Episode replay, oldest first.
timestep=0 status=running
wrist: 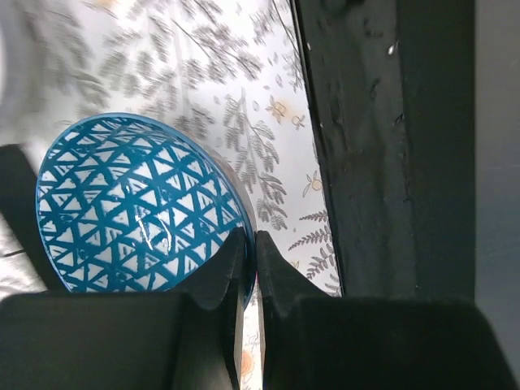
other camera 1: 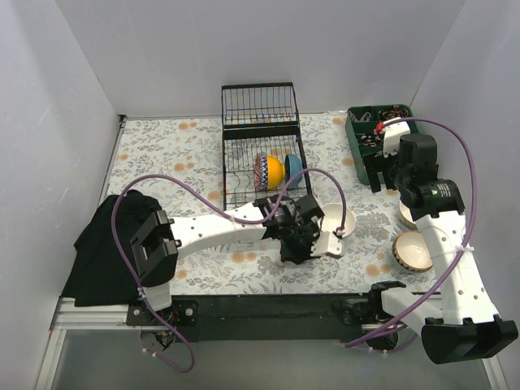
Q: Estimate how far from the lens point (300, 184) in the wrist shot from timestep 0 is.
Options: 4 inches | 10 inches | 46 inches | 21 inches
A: 10 inches
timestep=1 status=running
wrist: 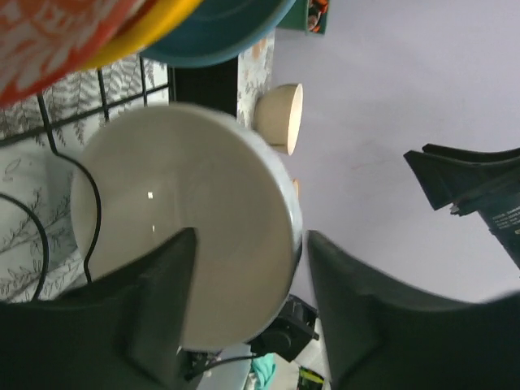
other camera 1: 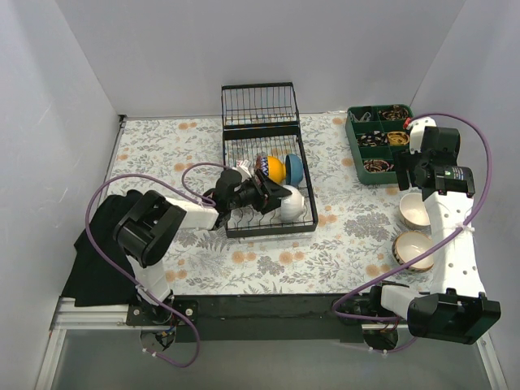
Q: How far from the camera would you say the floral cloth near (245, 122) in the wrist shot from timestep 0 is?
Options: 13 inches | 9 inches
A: 9 inches
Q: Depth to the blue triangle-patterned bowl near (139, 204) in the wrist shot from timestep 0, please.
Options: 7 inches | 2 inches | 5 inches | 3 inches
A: 7 inches
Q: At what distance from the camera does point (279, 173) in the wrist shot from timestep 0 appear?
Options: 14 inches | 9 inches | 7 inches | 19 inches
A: 9 inches
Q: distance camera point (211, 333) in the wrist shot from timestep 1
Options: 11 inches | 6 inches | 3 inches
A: 6 inches
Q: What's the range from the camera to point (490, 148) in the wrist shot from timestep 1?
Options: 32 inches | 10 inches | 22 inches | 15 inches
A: 22 inches
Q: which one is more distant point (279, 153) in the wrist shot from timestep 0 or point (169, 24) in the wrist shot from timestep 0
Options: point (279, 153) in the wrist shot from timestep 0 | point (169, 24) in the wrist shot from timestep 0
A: point (279, 153) in the wrist shot from timestep 0
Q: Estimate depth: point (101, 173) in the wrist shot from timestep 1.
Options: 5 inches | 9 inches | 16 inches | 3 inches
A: 5 inches
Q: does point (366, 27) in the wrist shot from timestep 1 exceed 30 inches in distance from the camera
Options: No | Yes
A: No
